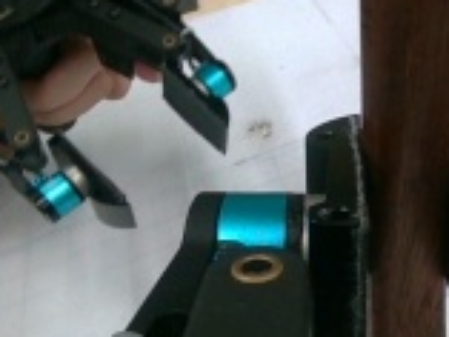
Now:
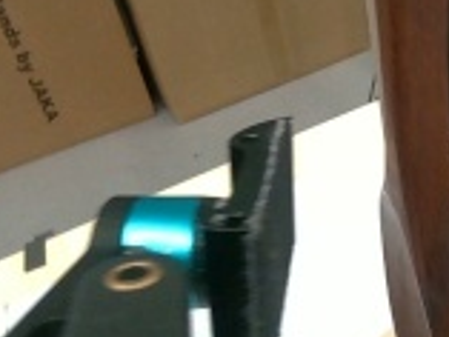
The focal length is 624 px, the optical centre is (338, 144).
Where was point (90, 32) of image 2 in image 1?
out of view
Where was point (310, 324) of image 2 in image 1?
out of view
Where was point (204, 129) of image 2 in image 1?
hidden
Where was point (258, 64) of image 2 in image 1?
out of view
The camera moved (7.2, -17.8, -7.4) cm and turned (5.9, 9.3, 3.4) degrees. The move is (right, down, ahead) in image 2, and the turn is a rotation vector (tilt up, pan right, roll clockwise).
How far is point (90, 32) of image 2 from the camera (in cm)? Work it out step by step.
Same point in image 1: out of view, so can't triangulate
Depth ≈ 183.5 cm
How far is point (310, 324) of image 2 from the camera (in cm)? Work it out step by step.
Same point in image 1: out of view, so can't triangulate
Depth ≈ 49.7 cm
